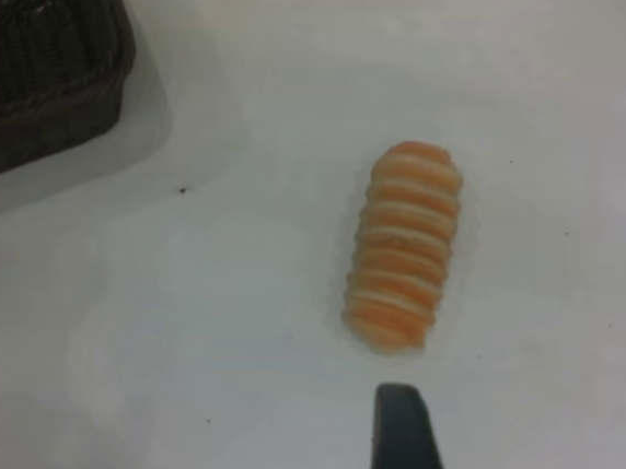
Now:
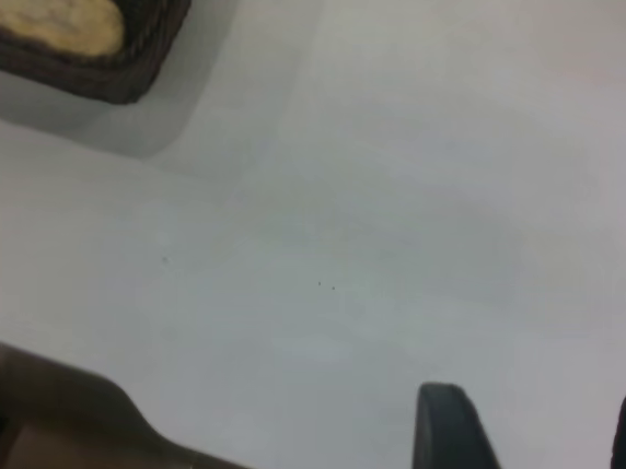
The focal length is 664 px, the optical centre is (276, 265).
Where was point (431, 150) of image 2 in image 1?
[481, 277]
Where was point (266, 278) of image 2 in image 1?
[314, 434]
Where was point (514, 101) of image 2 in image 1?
[569, 215]
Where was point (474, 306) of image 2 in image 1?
[543, 456]
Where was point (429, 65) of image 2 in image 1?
[471, 182]
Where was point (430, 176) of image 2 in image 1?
[482, 307]
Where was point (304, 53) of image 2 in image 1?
[338, 181]
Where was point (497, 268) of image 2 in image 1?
[566, 409]
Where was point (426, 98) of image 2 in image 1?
[471, 220]
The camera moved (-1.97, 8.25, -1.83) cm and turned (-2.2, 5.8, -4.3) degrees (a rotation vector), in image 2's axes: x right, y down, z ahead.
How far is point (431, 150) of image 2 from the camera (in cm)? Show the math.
In image 1: (481, 277)
Lens distortion: small
Corrected for the turn = (481, 277) rotated by (2.2, -5.8, 4.3) degrees = (409, 264)
Shift in y = 264 − 150 = 114 px
Pixels from centre = 264 − 265 = -1 px
Depth = (focal length × move down − pixels from centre × move ahead) / shift = (664 × 8.25 − (-1) × (-1.83)) / 114 = (5478 − 1.83) / 114 = 5476.17 / 114 = 48.0 cm
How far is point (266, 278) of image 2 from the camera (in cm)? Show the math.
In image 1: (314, 434)
Lens distortion: small
Corrected for the turn = (314, 434) rotated by (2.2, -5.8, 4.3) degrees = (235, 407)
Shift in y = 407 − 278 = 129 px
Pixels from centre = 407 − 265 = 142 px
Depth = (focal length × move down − pixels from centre × move ahead) / shift = (664 × 8.25 − 142 × (-1.83)) / 129 = (5478 − (-259.86)) / 129 = 5737.86 / 129 = 44.5 cm
